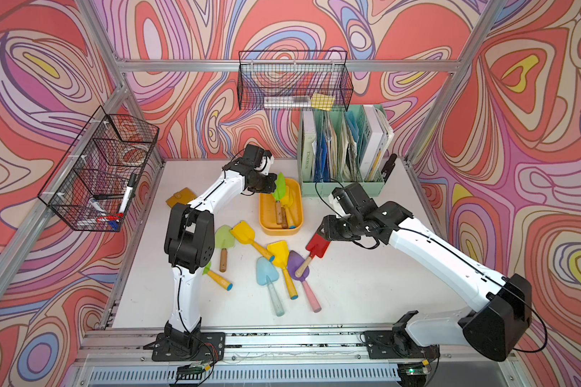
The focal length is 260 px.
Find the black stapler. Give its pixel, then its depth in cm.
(389, 165), 117.1 cm
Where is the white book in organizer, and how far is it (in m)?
(378, 145), 0.986 m
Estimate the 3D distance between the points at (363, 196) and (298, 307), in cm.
44.0
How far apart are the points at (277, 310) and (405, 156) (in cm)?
93.7
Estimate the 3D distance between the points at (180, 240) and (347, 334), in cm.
57.7
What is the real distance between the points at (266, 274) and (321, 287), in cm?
18.6
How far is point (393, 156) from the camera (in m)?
1.167
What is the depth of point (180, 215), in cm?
55.0
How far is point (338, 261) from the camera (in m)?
0.917
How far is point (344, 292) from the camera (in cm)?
85.6
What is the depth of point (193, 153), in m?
1.247
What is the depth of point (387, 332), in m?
0.769
